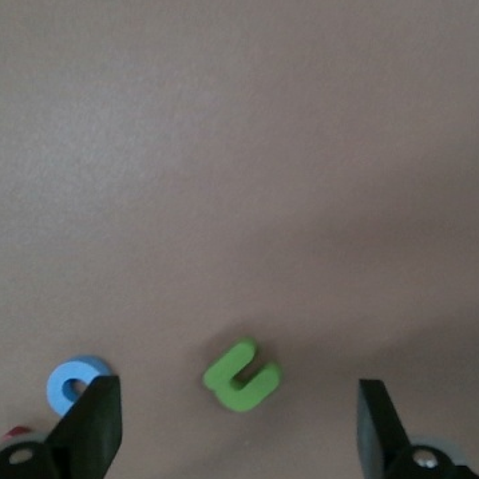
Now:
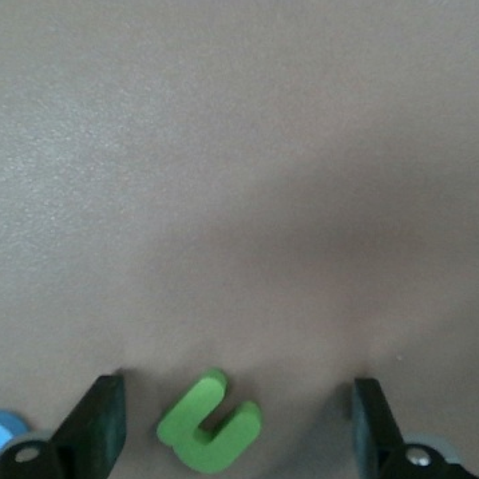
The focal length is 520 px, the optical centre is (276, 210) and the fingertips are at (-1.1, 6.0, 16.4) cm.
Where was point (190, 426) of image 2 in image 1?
[227, 377]
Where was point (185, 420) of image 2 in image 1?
[223, 373]
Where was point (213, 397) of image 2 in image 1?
[245, 357]
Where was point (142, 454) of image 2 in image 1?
[191, 394]
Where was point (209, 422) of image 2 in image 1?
[241, 375]
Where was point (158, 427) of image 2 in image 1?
[204, 376]
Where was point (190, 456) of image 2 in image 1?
[226, 398]
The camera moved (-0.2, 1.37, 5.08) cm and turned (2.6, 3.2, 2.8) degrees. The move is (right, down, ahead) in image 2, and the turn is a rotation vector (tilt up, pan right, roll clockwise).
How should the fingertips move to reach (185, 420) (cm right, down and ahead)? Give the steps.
Same point in image 1: (223, 373)
Lens distortion: small, but the shift is too small to rely on once the turn is undone
Depth by eye ≈ 14.8 cm
Right of the camera = (x - centre x) * depth / focal length = (185 - 276) * 14.8 / 520 = -2.6 cm
Down from the camera = (y - centre y) * depth / focal length = (420 - 210) * 14.8 / 520 = 6.0 cm
From the fingertips = (right, down, depth) - fingertips = (-2.6, 6.0, 14.8) - (-1.1, 6.0, 16.4) = (-1.5, 0.0, -1.6) cm
Between the fingers? yes
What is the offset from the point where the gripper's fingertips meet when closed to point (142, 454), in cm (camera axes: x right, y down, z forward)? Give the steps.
Same point in image 1: (191, 394)
Lens distortion: small
With the camera's turn undone = (191, 394) rotated by (-2.6, -3.2, -2.8) degrees = (169, 428)
Disparity in x = 169 - 142 = 27 px
Pixels from centre = 169 - 276 = -107 px
Depth = (focal length * move right - pixels from centre * move ahead) / disparity = (520 * (-0.2) - (-107) * 5.08) / 27 = (-104 - (-543.56)) / 27 = 439.56 / 27 = 16.3 cm
Right of the camera = (x - centre x) * depth / focal length = (142 - 276) * 16.3 / 520 = -4.2 cm
Down from the camera = (y - centre y) * depth / focal length = (454 - 210) * 16.3 / 520 = 7.6 cm
From the fingertips = (right, down, depth) - fingertips = (-4.2, 7.6, 16.3) - (-1.1, 6.0, 16.4) = (-3.1, 1.6, -0.1) cm
Between the fingers? maybe
